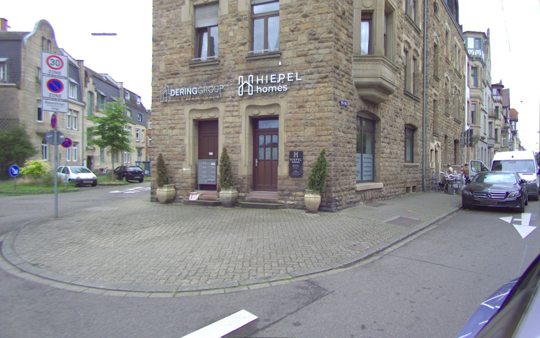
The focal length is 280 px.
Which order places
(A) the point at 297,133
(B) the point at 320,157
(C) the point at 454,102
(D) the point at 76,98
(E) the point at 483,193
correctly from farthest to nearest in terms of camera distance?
(D) the point at 76,98, (C) the point at 454,102, (E) the point at 483,193, (A) the point at 297,133, (B) the point at 320,157

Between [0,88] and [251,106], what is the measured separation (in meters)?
29.8

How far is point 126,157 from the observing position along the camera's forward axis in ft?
149

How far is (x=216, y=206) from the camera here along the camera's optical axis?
31.5ft

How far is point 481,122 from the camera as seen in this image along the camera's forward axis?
28577mm

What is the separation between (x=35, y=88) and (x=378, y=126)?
105 ft

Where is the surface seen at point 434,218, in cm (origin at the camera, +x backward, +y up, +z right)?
(-825, -149, 497)

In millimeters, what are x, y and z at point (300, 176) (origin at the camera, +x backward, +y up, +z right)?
(-9050, -342, 1107)

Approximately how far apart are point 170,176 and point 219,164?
2.48 metres

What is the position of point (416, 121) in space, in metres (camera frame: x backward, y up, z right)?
(-14.88, 2.28, 8.02)

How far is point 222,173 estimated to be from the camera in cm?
931

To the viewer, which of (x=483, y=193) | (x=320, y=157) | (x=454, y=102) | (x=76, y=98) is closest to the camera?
(x=320, y=157)

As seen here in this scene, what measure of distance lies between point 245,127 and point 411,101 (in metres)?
9.44

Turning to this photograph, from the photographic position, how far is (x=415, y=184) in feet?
48.0

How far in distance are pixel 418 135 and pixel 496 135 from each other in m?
41.3

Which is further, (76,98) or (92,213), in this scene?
(76,98)

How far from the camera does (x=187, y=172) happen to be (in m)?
10.4

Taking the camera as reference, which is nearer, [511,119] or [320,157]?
[320,157]

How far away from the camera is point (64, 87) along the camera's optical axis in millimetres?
7831

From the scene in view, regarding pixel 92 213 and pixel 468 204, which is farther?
pixel 468 204

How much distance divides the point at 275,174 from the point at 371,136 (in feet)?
15.6

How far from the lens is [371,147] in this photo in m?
11.8

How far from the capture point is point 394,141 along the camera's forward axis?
12.5 metres
